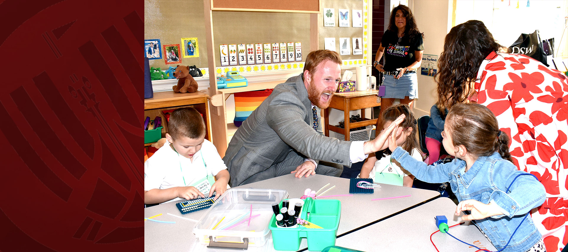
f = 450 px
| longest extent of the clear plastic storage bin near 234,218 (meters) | 0.34 |
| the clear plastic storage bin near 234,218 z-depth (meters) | 1.56 |
